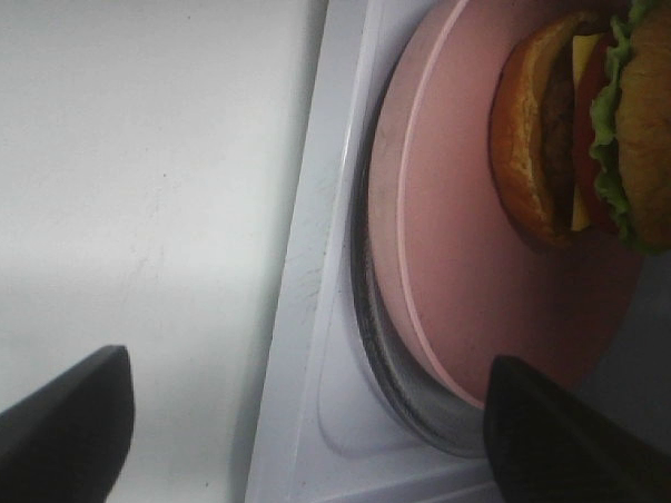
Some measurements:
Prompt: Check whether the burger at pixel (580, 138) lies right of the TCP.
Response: yes

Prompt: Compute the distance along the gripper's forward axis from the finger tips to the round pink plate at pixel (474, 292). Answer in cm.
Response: 14.0cm along the approach axis.

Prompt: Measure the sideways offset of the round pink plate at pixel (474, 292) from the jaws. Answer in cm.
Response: 7.9cm to the right, more or less.

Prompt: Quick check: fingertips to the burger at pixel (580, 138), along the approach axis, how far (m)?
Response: It's 0.122m.

